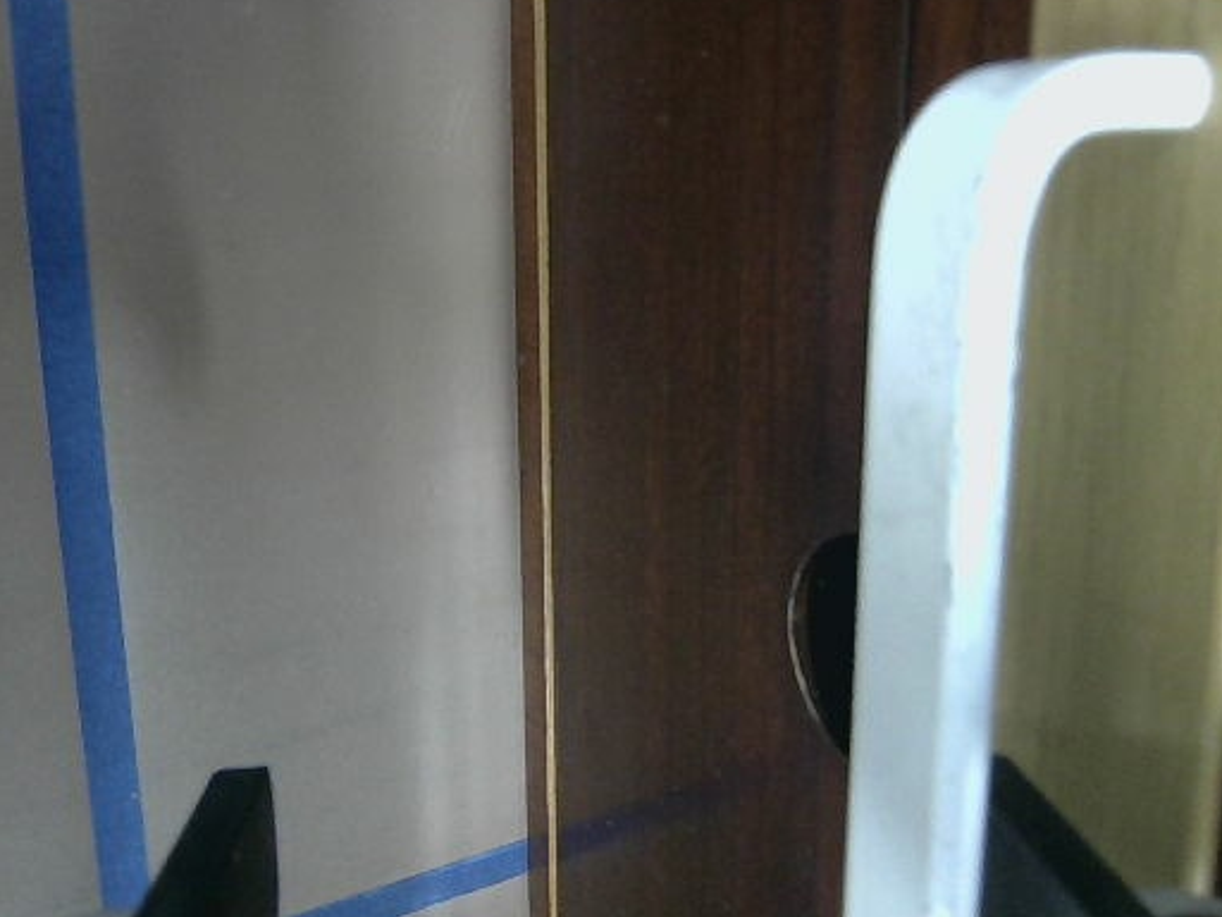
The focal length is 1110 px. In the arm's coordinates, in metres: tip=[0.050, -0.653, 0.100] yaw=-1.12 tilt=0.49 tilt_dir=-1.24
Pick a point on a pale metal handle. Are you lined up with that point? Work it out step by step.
Pale metal handle: pixel (953, 505)
Spot straight below the gripper: (359, 579)
Error right in the image ≈ 0.006 m
Error up in the image ≈ 0.054 m
Image right, in the arm's axes = (cos(yaw), sin(yaw)) = (cos(-1.12), sin(-1.12)) = (0.436, -0.900)
Image up, in the arm's axes = (-sin(yaw), cos(yaw)) = (0.900, 0.436)
Move = error right × image right + error up × image up = 0.006 × (0.436, -0.900) + 0.054 × (0.900, 0.436) = (0.051, 0.018) m
New position = tip + move = (0.050, -0.653) + (0.051, 0.018) = (0.101, -0.635) m
Distance to move = √(0.051² + 0.018²) = 0.054 m
Lined up (within 0.02 m)? 0.054 ≥ 0.02, so no
